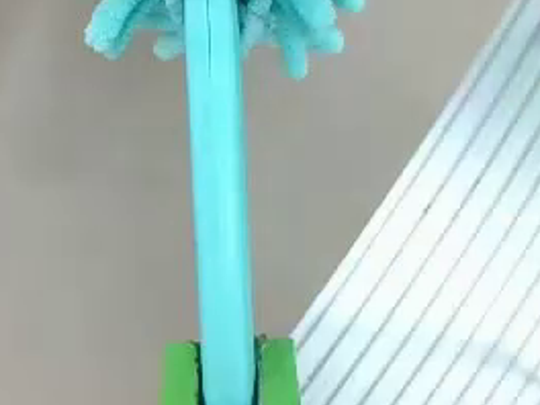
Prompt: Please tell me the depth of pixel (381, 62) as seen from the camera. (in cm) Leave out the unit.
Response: 61.5

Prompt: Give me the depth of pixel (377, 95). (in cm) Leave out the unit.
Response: 61.4

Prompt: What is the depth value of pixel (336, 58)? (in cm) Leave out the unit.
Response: 61.0

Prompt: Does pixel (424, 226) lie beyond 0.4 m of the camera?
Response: Yes

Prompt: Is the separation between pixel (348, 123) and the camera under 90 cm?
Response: Yes

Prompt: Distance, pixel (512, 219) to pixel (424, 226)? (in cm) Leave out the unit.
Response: 10.3

